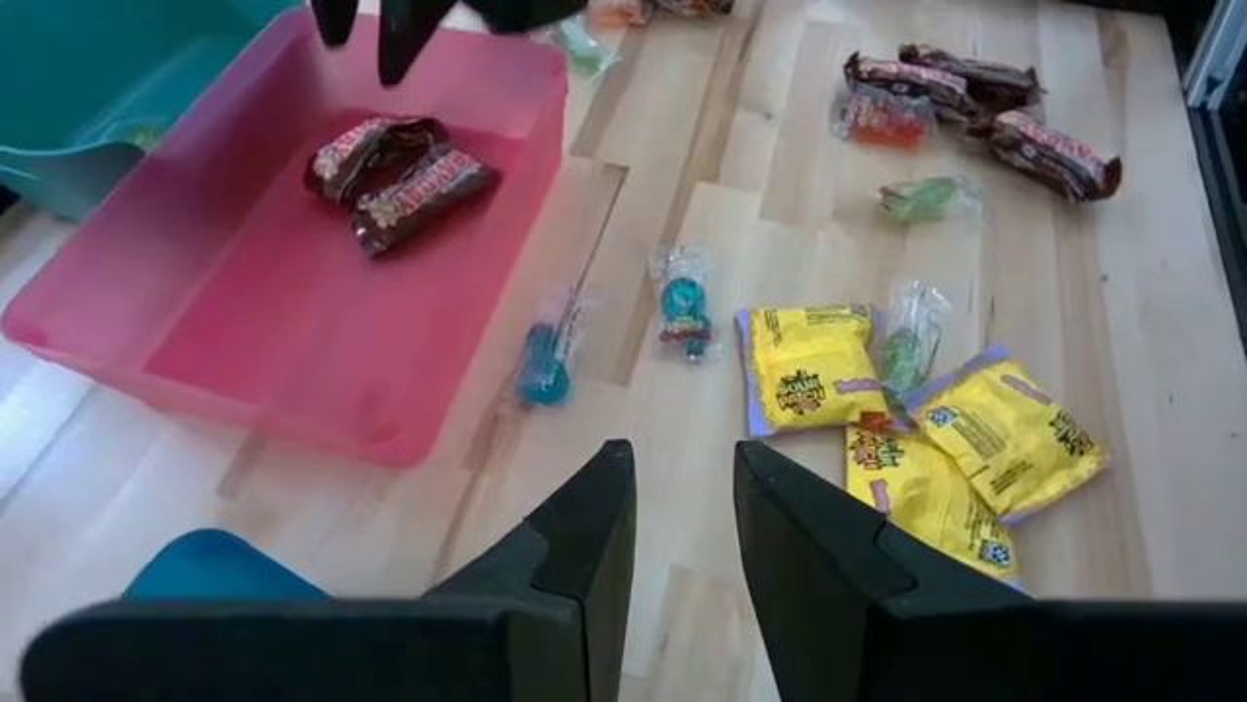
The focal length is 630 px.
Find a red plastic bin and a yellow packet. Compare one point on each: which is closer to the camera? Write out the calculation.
Red plastic bin: at (215, 301), depth ≈ 35.3 cm
Yellow packet: at (1023, 451), depth ≈ 29.3 cm
Comparison: 29.3 < 35.3
Answer: yellow packet
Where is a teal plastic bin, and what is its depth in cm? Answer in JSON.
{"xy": [110, 65], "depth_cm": 41.8}
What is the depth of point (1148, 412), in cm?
32.2
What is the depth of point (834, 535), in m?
0.07
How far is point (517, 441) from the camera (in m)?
0.31
